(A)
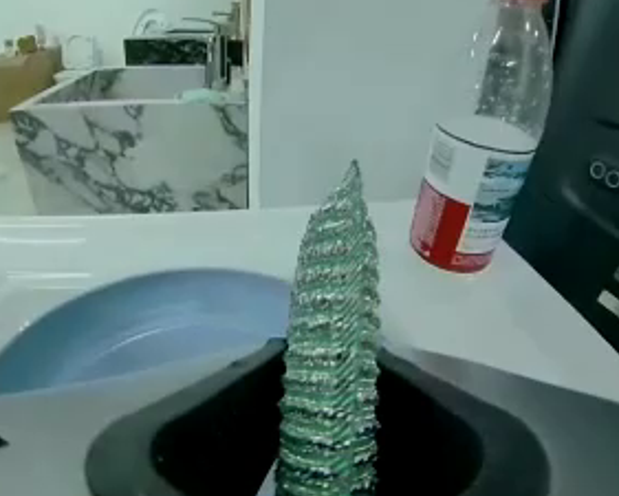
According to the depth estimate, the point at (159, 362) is eight inches from the camera.
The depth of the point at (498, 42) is five inches.
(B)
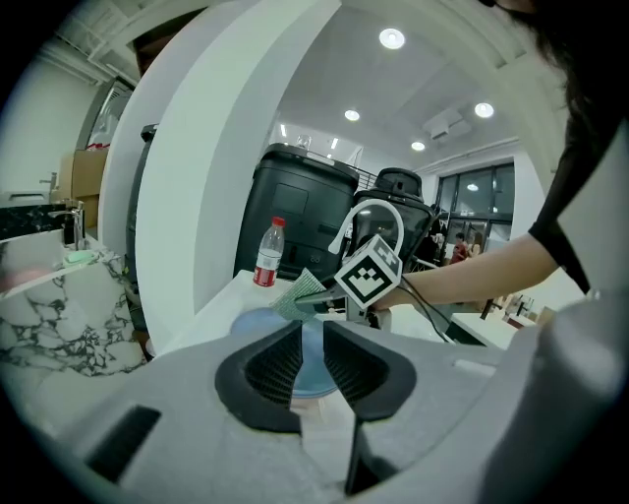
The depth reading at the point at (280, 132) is one hundred ninety-seven inches.
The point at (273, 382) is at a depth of three inches.
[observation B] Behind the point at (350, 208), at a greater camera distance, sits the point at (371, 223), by five inches.
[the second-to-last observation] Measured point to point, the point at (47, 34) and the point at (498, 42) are one hundred eighty-three inches apart.
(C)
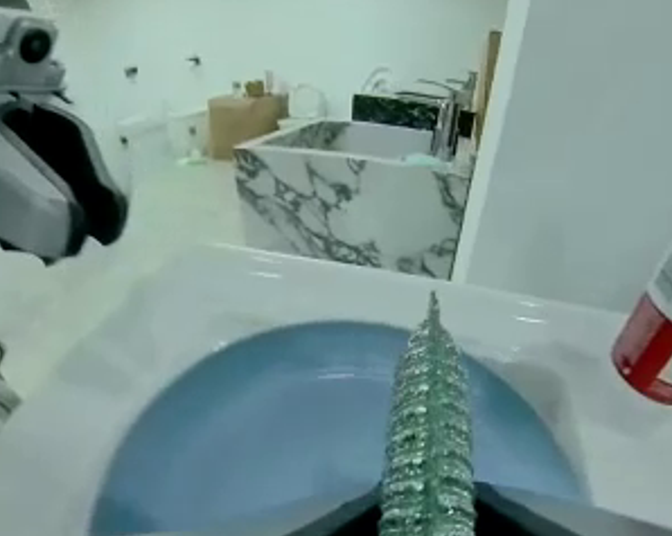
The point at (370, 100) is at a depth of fifty-five inches.
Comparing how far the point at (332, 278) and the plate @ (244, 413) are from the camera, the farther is the point at (332, 278).
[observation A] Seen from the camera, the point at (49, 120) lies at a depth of nineteen inches.
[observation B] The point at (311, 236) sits twenty-eight inches from the camera.
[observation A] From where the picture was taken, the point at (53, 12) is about one hundred three inches away.
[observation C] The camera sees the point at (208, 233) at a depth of one hundred inches.
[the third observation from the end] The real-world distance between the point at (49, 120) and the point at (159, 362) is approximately twenty-two inches.
